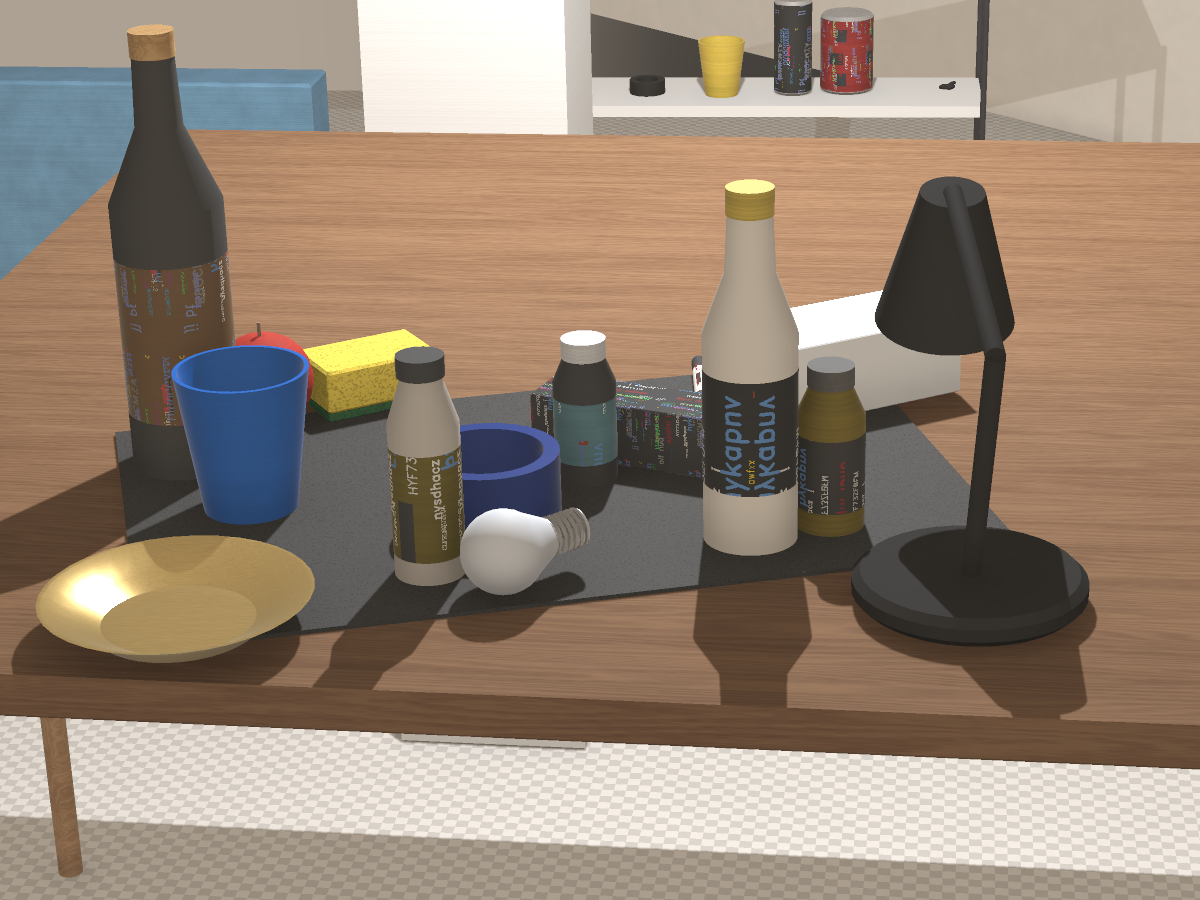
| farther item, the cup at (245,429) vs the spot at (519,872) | the spot at (519,872) |
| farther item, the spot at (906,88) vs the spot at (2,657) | the spot at (906,88) |
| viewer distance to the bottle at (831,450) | 1.61 m |
